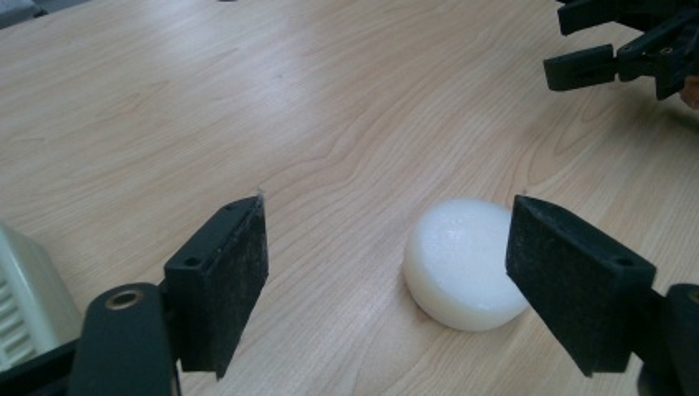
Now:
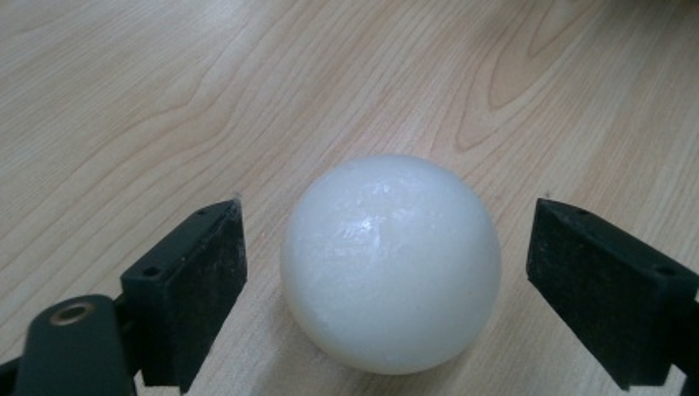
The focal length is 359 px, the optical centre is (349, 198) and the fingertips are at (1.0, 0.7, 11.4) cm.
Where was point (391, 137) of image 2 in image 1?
[463, 194]
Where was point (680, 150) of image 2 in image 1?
[658, 225]
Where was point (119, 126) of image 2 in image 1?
[281, 165]
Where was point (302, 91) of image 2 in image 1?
[402, 158]
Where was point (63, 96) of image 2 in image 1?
[242, 142]
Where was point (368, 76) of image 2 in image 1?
[447, 154]
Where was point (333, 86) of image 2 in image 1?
[423, 158]
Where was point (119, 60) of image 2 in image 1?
[278, 125]
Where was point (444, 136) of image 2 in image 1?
[498, 198]
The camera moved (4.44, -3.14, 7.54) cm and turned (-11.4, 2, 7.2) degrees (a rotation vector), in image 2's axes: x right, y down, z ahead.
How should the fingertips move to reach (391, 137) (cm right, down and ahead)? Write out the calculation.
Same point in image 1: (463, 194)
Lens distortion: small
With the camera's turn undone = (463, 194) rotated by (11.4, -2, -7.2) degrees = (446, 108)
Disparity in x = 446 - 391 = 55 px
Pixels from centre = 446 - 349 = 97 px
Depth = (focal length × move right - pixels from centre × move ahead) / disparity = (359 × 4.44 - 97 × 7.54) / 55 = (1593.96 - 731.38) / 55 = 862.58 / 55 = 15.7 cm
Right of the camera = (x - centre x) × depth / focal length = (391 - 349) × 15.7 / 359 = 1.8 cm
Down from the camera = (y - centre y) × depth / focal length = (137 - 198) × 15.7 / 359 = -2.7 cm
From the fingertips = (right, down, depth) - fingertips = (1.8, -2.7, 15.7) - (1.0, 0.7, 11.4) = (0.8, -3.4, 4.3) cm
Between the fingers? no
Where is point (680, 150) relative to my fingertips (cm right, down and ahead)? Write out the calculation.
Same point in image 1: (658, 225)
Lens distortion: small
With the camera's turn undone = (658, 225) rotated by (11.4, -2, -7.2) degrees = (638, 116)
Disparity in x = 638 - 680 = -42 px
Pixels from centre = 638 - 349 = 289 px
Depth = (focal length × move right - pixels from centre × move ahead) / disparity = (359 × 4.44 - 289 × 7.54) / (-42) = (1593.96 - 2179.06) / (-42) = -585.1 / (-42) = 13.9 cm
Right of the camera = (x - centre x) × depth / focal length = (680 - 349) × 13.9 / 359 = 12.8 cm
Down from the camera = (y - centre y) × depth / focal length = (150 - 198) × 13.9 / 359 = -1.9 cm
From the fingertips = (right, down, depth) - fingertips = (12.8, -1.9, 13.9) - (1.0, 0.7, 11.4) = (11.8, -2.6, 2.5) cm
Between the fingers? no
